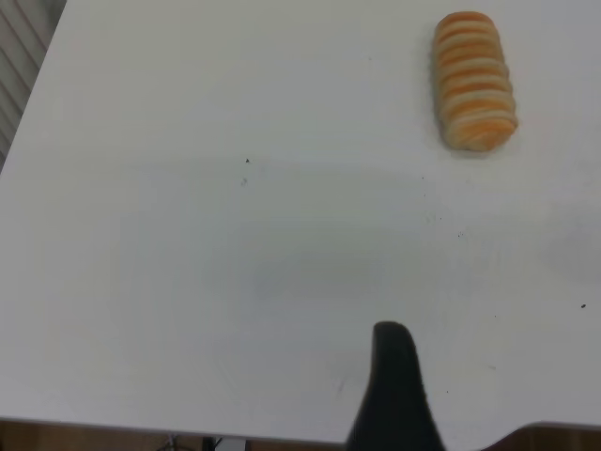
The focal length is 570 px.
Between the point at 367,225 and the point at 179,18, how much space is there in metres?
0.294

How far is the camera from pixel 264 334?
0.433m

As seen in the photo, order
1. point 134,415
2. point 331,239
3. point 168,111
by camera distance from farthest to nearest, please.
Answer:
point 168,111
point 331,239
point 134,415

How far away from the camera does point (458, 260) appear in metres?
0.461

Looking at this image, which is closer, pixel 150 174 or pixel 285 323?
pixel 285 323

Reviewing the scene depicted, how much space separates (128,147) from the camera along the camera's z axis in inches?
20.13

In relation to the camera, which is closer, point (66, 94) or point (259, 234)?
point (259, 234)

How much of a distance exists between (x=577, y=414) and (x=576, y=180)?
19.9 cm

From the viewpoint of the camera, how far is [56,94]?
0.538 m

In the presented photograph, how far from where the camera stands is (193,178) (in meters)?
0.496

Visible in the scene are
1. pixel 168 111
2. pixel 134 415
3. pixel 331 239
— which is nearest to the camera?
pixel 134 415

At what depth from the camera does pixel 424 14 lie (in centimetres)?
58.6

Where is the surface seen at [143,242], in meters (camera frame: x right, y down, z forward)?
(-0.133, 0.008, 0.469)

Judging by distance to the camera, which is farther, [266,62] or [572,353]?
[266,62]

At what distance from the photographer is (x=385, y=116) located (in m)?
0.528

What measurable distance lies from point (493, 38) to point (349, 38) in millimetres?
136

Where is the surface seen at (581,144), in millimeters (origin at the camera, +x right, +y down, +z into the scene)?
(243, -78, 514)

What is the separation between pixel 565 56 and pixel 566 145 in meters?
0.106

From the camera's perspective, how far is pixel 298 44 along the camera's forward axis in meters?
0.567

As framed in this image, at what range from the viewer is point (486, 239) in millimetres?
471

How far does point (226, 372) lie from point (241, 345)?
0.073ft

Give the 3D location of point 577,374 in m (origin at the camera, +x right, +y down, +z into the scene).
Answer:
(0.196, 0.103, 0.420)

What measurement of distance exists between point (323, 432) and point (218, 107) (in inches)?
11.84
